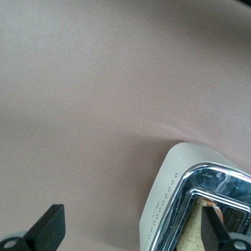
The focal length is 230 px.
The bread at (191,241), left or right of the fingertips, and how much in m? Right: 0.076 m.
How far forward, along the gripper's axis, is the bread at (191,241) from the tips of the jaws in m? Approx. 0.178 m.
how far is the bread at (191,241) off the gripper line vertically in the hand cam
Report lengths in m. Down: 0.139 m.
